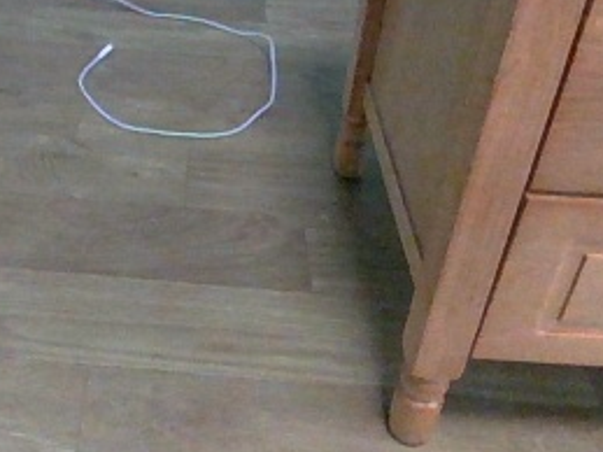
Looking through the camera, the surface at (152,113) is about 1111 millimeters away.
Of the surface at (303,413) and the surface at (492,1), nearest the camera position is the surface at (492,1).
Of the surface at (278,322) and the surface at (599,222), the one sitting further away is the surface at (278,322).
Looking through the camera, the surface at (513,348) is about 703 millimeters away.
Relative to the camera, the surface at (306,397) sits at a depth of 804 millimeters.
